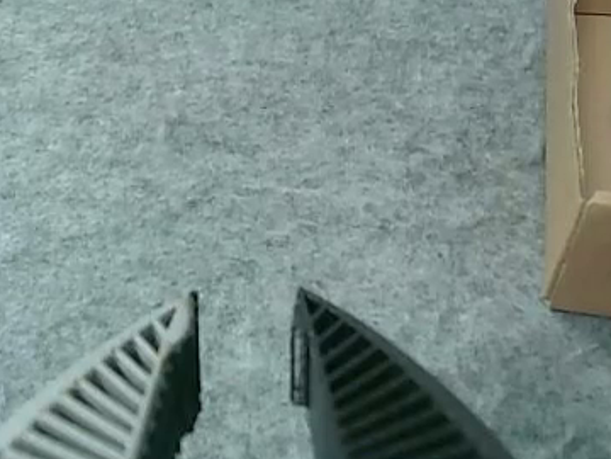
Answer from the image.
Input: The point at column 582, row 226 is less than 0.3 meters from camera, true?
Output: Yes
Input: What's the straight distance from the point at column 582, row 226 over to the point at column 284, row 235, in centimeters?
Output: The distance is about 10.1 centimeters.
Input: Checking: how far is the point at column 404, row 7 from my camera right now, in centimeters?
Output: 34.2 centimeters, roughly.
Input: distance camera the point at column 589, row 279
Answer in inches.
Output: 8.9 inches, roughly.
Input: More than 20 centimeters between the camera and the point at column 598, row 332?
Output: Yes
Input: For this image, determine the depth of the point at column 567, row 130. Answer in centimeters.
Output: Roughly 23.8 centimeters from the viewpoint.
